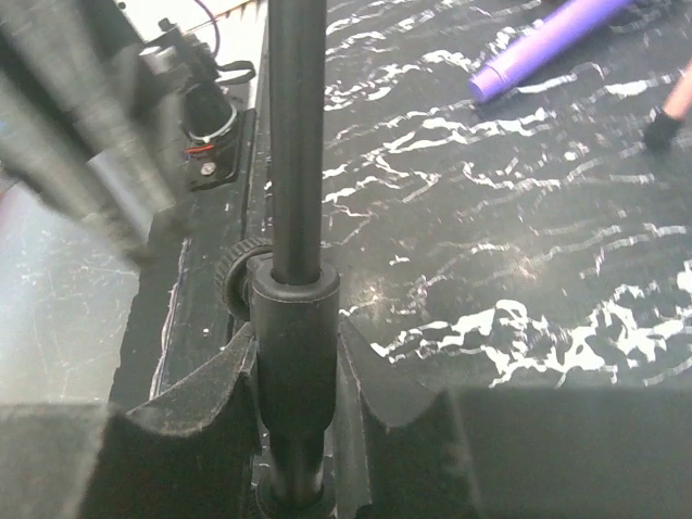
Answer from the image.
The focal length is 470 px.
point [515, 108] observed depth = 451 mm.
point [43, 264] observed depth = 566 mm.
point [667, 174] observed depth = 366 mm.
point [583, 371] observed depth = 308 mm.
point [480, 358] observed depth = 334 mm.
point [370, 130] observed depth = 500 mm.
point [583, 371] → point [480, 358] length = 62 mm.
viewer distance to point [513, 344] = 332 mm.
